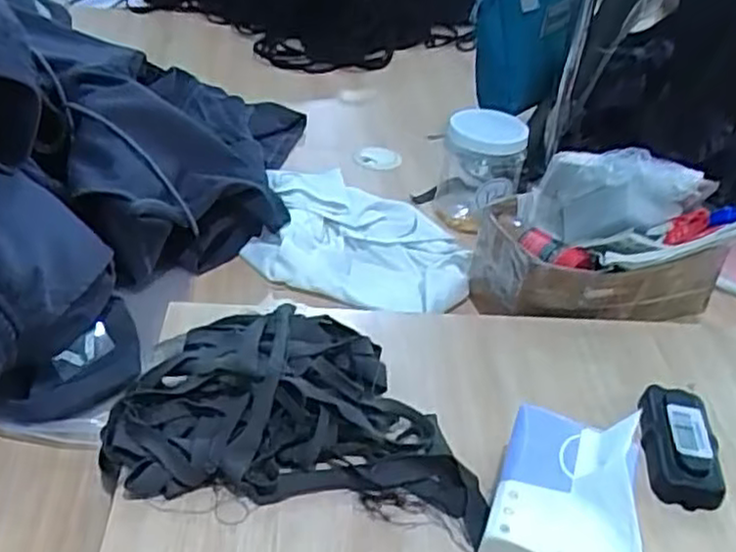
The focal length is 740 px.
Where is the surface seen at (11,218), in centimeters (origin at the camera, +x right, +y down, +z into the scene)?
(-26.9, -4.3, 55.5)

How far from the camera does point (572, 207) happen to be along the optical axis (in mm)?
749

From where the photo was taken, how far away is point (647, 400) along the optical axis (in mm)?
590

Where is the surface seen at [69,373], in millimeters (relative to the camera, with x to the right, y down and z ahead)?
(-251, 82, 619)

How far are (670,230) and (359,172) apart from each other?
0.409 meters

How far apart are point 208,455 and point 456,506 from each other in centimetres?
17.3

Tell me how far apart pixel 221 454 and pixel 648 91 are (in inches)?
28.84

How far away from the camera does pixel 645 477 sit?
0.539 m

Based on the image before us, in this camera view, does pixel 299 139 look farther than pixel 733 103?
Yes

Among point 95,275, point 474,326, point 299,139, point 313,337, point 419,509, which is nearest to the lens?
point 419,509

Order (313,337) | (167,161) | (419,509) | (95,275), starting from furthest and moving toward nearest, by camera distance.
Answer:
(167,161)
(95,275)
(313,337)
(419,509)

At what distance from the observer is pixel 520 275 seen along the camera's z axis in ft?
2.307

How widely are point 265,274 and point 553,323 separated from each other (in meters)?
0.296

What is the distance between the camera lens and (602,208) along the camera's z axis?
2.401ft

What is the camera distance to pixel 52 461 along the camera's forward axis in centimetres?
56.2

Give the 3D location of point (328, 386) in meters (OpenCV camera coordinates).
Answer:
(-0.029, 0.081, 0.538)

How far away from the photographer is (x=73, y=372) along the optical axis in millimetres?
620

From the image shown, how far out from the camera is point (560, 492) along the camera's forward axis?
0.451 m

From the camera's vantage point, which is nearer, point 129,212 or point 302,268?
point 129,212

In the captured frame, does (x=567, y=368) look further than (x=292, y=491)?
Yes

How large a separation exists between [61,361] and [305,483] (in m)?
0.246

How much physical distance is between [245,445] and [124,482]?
0.083 m

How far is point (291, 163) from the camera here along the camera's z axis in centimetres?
100.2
